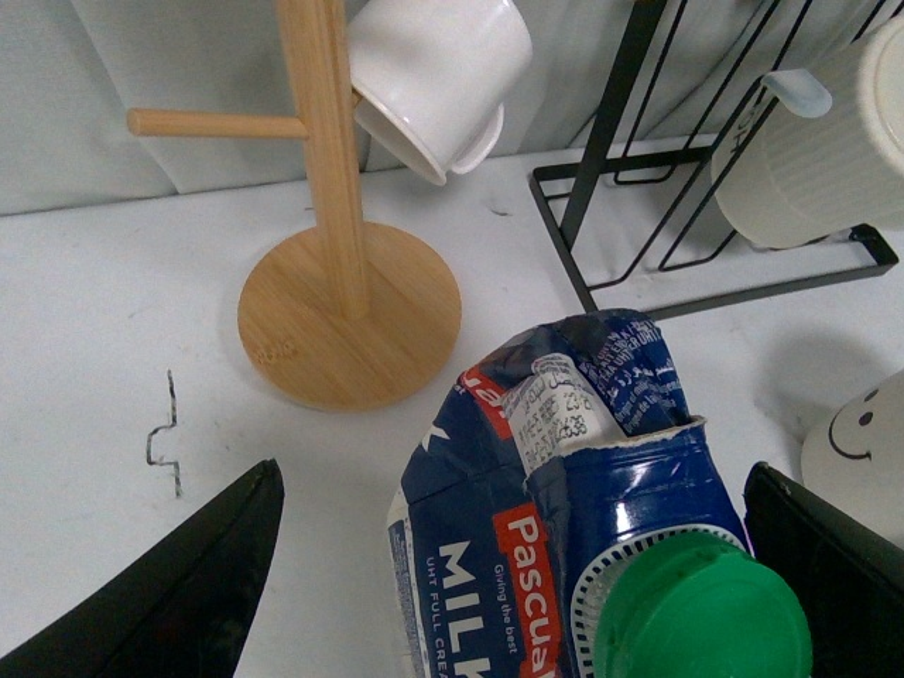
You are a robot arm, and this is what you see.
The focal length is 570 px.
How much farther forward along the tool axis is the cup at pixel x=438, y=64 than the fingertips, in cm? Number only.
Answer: 16.2
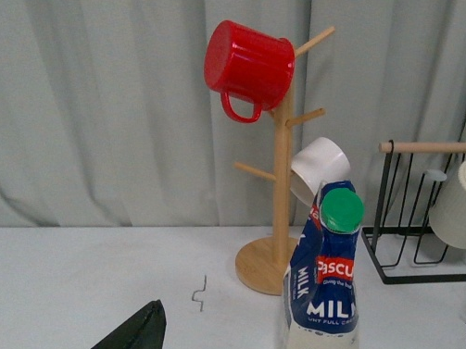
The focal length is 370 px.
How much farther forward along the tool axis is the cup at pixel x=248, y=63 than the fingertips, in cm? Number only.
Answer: 29.8
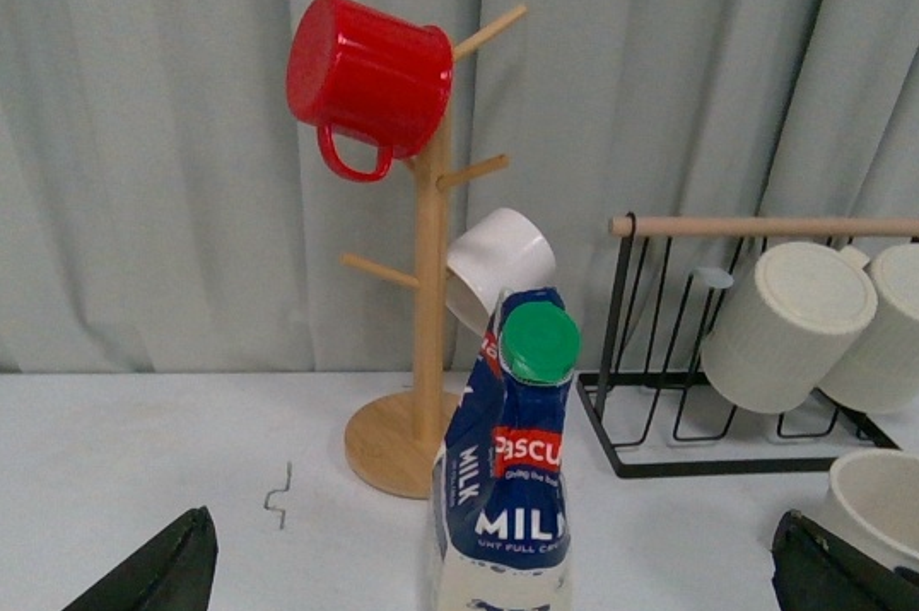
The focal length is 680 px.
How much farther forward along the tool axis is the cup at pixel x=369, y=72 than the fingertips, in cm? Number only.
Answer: 29.9
